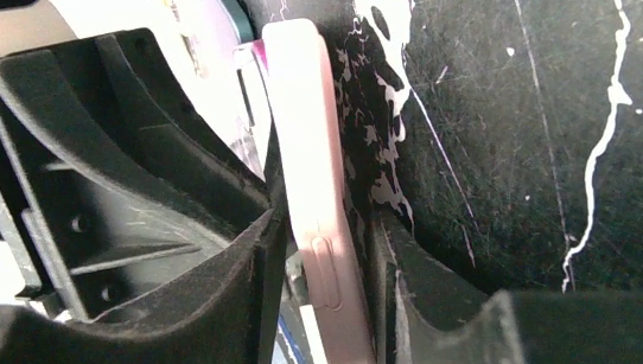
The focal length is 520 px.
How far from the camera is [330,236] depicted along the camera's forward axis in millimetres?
139

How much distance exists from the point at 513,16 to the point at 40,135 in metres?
0.152

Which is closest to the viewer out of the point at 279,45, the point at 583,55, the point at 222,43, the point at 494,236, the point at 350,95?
the point at 583,55

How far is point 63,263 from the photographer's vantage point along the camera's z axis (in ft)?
0.609

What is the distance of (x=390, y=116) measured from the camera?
0.128 metres

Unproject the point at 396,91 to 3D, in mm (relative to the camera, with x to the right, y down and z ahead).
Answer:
(18, -22, 121)

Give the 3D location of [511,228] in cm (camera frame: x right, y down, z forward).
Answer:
(3.6, 0.9, 9.5)

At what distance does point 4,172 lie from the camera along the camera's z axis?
0.617ft

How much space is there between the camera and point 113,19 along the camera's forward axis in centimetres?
68.1

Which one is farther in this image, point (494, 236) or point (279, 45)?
point (279, 45)

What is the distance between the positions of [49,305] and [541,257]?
7.01 inches

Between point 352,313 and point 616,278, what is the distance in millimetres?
80

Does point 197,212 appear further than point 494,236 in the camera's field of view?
Yes

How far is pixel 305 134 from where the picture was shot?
13.0 cm

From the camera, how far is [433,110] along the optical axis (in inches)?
4.27

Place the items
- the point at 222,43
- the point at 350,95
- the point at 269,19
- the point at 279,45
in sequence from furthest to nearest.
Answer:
the point at 222,43 > the point at 269,19 > the point at 350,95 > the point at 279,45

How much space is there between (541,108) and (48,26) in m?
0.193

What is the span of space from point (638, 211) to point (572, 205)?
0.012 meters

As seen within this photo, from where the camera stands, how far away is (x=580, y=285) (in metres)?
0.082

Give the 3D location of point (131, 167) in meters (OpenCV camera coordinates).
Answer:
(-0.065, -0.005, 0.180)

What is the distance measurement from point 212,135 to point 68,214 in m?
0.060

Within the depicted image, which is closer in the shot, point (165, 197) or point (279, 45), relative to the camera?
point (279, 45)

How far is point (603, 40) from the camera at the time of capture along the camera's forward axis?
0.063 m
